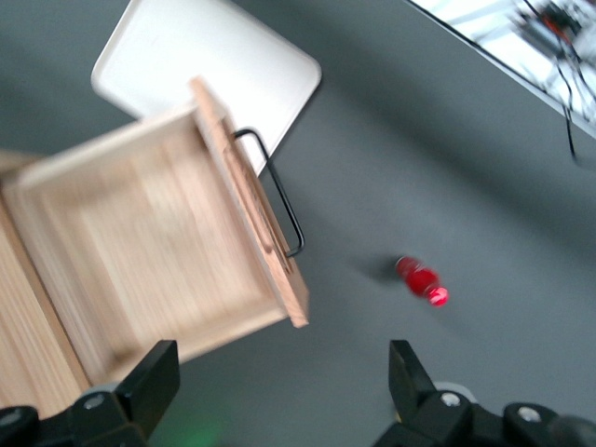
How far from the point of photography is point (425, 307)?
0.709 metres

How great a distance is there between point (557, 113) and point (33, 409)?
0.825m

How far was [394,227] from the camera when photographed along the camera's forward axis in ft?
2.284

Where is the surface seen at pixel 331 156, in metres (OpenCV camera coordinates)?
(0.055, -0.128, 0.689)

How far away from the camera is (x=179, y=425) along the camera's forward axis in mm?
765

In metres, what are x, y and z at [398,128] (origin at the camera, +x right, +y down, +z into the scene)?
(0.181, -0.181, 0.677)

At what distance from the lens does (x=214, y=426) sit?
76.0cm

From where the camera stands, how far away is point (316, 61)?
67.3 cm

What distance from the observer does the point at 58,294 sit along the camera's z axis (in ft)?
1.512

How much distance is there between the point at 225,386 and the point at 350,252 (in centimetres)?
38.4

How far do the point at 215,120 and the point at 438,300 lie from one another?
388 mm

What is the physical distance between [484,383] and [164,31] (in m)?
0.939

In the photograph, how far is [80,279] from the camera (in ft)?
1.681

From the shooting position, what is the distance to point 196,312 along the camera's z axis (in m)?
0.512

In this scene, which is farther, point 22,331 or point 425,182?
point 425,182

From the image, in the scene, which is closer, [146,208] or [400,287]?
[146,208]

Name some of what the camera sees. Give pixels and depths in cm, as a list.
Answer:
- drawer [148,251]: 50.9 cm

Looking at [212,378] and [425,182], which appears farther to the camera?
[212,378]
